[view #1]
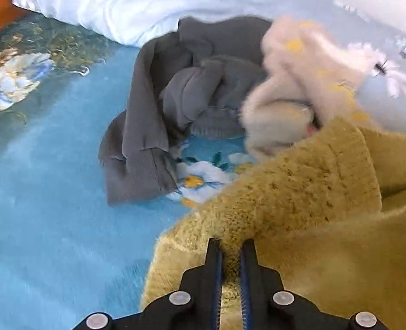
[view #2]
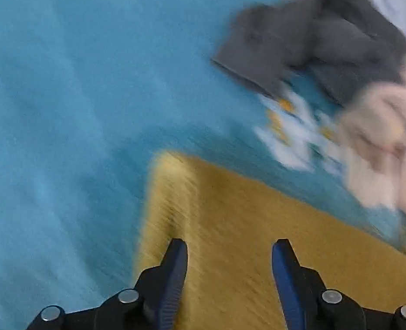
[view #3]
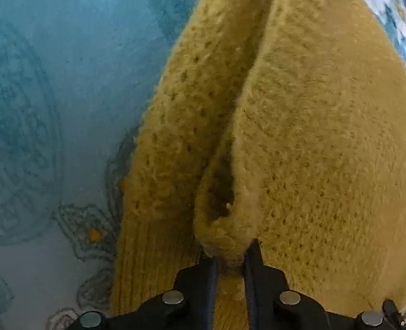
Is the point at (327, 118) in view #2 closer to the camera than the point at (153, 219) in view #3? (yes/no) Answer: no
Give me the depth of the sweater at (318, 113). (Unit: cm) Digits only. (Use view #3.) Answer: 14.7
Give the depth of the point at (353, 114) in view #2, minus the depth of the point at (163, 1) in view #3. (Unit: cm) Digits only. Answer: 19.0
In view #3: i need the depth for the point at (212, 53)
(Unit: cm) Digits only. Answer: 12.5
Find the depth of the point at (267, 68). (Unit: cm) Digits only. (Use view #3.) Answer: 13.1
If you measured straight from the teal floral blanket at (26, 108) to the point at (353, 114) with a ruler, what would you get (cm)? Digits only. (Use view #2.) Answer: 37.0
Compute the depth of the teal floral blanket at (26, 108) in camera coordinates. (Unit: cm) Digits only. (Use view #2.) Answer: 18.6
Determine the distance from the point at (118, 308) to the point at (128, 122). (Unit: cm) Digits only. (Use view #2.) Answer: 17.7
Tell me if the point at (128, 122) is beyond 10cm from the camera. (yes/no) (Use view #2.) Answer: yes
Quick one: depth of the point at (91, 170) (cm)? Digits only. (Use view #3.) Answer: 12.2
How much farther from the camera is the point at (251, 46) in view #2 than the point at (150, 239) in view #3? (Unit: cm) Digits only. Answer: 14.5
